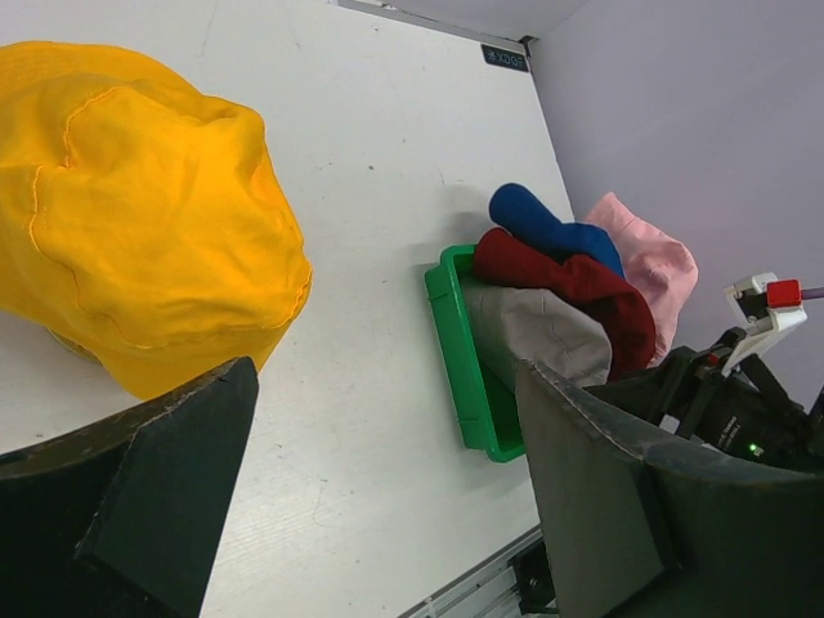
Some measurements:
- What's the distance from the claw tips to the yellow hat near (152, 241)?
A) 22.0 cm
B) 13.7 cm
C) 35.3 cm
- B)
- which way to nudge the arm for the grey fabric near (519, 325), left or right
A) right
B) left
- A)
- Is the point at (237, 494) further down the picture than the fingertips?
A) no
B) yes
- B)
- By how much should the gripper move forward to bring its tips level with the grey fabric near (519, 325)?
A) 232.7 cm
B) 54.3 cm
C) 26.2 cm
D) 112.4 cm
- C)
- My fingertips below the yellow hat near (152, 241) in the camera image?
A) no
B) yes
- B)
